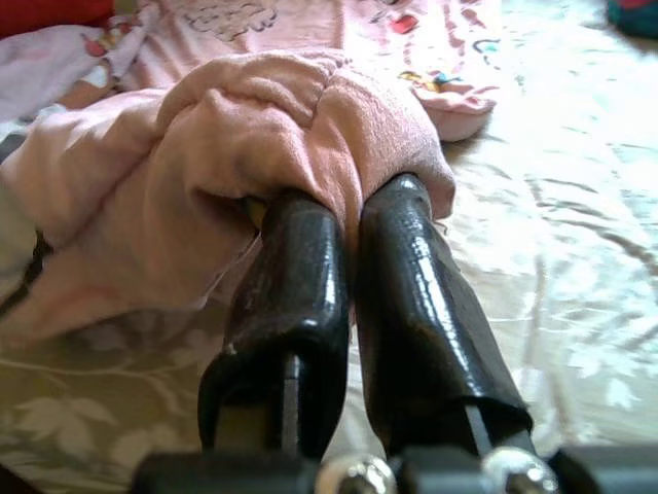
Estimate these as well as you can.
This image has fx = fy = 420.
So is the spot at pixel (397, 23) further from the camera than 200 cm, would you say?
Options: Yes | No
No

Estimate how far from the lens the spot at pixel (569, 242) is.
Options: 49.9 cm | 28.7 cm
49.9 cm

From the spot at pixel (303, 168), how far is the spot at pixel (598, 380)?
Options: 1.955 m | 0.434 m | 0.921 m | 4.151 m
0.434 m

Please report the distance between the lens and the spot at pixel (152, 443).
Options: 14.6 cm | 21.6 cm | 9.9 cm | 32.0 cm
32.0 cm

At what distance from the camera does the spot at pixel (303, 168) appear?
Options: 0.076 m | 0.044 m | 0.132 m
0.076 m

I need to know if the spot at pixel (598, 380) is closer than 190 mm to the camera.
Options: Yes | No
No

